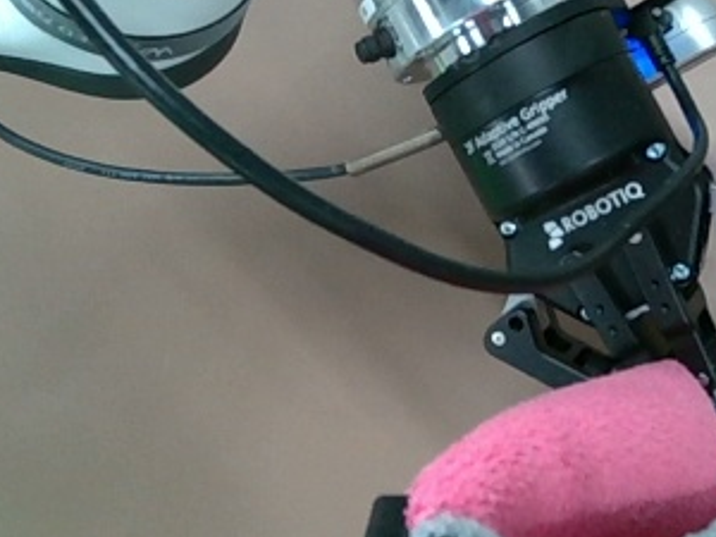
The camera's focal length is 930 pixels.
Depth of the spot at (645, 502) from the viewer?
18.8cm.
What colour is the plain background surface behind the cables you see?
It is a brownish beige colour.
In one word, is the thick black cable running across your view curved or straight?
Curved
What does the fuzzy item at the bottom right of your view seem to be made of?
It seems to be made of soft, plush fabric.
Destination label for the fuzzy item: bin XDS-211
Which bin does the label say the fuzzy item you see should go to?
Bin XDS-211
